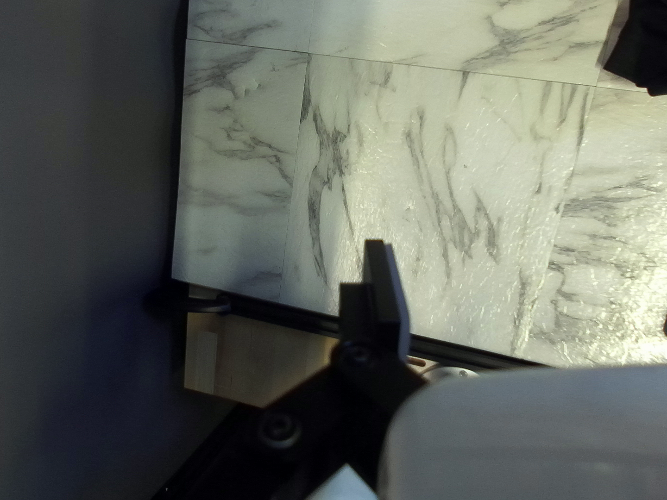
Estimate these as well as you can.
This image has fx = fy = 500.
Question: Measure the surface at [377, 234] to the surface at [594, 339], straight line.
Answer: Around 10.7 inches.

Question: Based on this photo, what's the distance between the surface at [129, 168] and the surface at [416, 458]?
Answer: Around 23.3 inches.

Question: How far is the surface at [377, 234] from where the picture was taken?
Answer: Around 23.8 inches.

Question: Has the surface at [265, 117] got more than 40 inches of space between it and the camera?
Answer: Nope.

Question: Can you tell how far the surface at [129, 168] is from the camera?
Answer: Around 23.2 inches.

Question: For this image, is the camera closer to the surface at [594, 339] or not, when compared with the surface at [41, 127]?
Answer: Nope.

